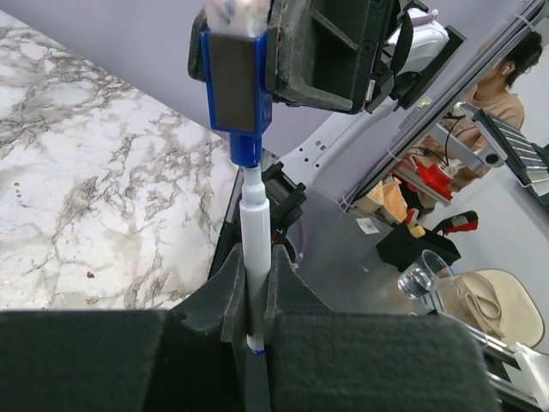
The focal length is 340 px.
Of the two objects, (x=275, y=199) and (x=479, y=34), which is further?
(x=479, y=34)

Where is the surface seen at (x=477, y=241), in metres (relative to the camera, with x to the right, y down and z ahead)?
(1.517, 0.238, 2.529)

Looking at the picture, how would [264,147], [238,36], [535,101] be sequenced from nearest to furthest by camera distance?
1. [238,36]
2. [264,147]
3. [535,101]

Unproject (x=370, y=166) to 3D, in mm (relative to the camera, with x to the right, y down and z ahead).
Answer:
(229, -107, 828)

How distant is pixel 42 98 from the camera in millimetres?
546

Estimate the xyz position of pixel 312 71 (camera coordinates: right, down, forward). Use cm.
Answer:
(1.2, -4.8, 11.6)

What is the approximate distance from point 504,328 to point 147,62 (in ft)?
4.633

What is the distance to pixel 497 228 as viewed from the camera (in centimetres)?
246.0

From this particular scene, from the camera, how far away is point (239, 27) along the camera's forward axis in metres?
0.069

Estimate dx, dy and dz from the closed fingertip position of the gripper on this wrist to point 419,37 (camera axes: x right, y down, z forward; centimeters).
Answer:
(16.2, -20.8, 21.5)

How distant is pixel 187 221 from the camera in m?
0.547

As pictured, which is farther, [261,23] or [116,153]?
[116,153]

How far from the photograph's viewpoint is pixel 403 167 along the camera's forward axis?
138.6cm

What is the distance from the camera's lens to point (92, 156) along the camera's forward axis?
0.522m

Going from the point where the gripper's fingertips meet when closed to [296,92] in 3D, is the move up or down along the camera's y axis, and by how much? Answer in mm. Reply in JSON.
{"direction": "up", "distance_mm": 48}

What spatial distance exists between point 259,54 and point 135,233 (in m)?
0.455

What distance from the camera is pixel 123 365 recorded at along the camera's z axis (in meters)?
0.032

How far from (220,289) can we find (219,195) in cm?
55.1

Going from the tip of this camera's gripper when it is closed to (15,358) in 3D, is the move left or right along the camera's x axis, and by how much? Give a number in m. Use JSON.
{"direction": "left", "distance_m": 0.018}

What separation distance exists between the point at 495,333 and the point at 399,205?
0.635 metres

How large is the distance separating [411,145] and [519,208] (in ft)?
7.225

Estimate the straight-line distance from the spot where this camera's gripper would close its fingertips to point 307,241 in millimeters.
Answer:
547

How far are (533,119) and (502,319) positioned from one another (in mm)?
1724

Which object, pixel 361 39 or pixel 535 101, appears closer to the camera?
pixel 361 39

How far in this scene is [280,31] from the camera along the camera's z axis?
7.0cm

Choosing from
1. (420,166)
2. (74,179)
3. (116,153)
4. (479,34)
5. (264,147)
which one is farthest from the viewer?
(420,166)

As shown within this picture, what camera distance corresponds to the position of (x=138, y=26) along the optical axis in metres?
0.671
